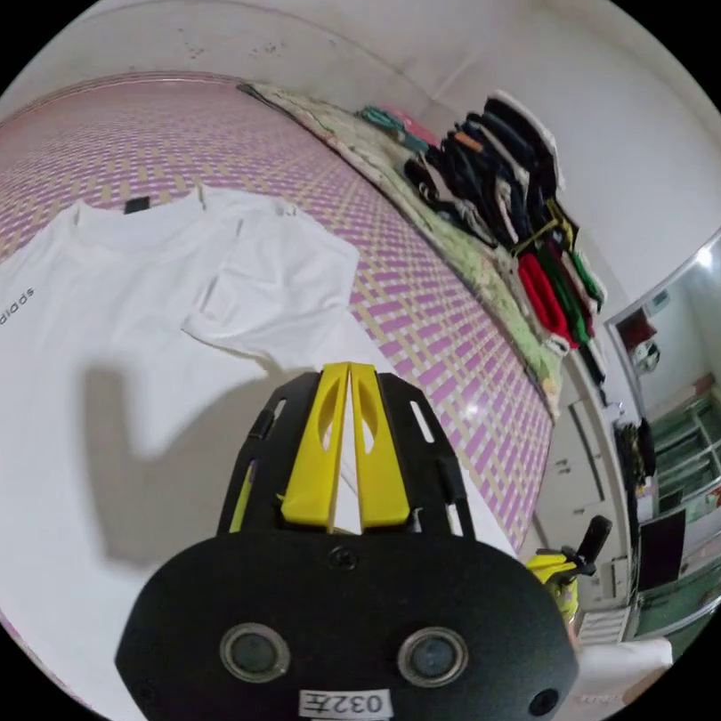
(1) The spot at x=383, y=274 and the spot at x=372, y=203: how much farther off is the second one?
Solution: 0.163m
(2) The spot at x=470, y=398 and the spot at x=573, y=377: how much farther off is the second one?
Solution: 0.874m
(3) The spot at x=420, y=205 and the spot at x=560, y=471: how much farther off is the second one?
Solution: 0.782m
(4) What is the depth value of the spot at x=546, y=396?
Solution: 0.548m
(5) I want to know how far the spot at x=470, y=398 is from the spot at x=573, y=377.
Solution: 1.477m
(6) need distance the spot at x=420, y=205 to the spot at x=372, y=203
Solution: 0.185m
